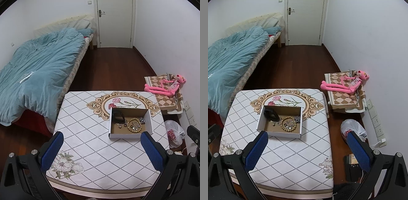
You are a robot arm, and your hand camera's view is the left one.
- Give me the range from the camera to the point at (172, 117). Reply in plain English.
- 83.3 cm.
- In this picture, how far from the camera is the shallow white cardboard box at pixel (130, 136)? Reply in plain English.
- About 34.8 cm.
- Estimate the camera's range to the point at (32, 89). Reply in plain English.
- Depth: 40.0 cm.
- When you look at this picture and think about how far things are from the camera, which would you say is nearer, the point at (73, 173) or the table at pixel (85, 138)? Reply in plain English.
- Looks like the point at (73, 173).
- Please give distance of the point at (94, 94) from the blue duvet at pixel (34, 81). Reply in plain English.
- Roughly 36.2 cm.
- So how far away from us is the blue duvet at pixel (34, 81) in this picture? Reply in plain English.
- The depth is 42.5 cm.
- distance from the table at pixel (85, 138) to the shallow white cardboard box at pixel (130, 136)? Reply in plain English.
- approx 19.4 cm
